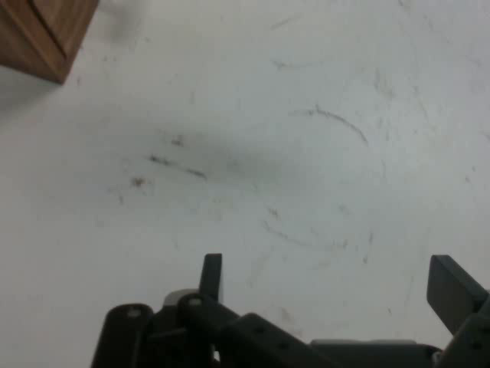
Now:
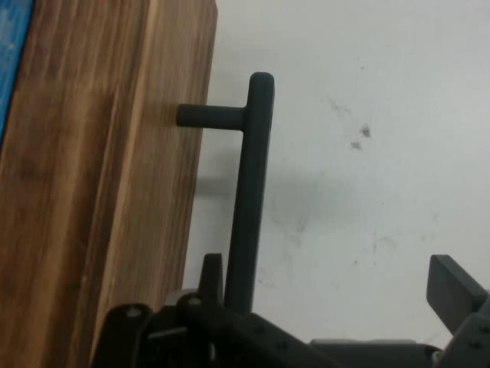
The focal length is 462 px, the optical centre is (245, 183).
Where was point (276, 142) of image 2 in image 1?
out of view
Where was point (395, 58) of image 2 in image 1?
out of view
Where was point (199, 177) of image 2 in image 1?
out of view
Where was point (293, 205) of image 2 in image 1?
out of view
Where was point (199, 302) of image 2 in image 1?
on the gripper
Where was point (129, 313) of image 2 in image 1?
on the gripper
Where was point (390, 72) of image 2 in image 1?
out of view
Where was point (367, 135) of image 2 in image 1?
out of view
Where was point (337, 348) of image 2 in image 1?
on the gripper
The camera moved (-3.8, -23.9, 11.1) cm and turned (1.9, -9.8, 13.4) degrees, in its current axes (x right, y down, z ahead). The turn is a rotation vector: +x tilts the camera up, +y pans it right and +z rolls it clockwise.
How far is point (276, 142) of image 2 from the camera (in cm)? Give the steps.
Same point in image 1: out of view, so can't triangulate
Depth ≈ 34.5 cm
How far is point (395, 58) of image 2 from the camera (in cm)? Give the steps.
Same point in image 1: out of view, so can't triangulate
Depth ≈ 34.9 cm
